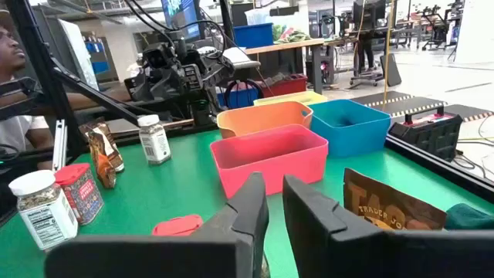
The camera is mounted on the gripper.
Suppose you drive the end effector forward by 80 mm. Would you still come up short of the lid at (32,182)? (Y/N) Y
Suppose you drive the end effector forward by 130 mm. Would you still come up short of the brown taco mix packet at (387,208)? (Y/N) N
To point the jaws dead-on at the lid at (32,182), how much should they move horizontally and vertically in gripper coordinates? The sideways and vertical offset from the gripper's axis to the lid at (32,182) is 11.7 in left and 4.3 in down.
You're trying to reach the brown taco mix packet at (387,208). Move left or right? Right!
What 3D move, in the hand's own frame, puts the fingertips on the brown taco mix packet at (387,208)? It's 3.7 in right, 2.3 in down and 2.5 in forward in the gripper's frame.
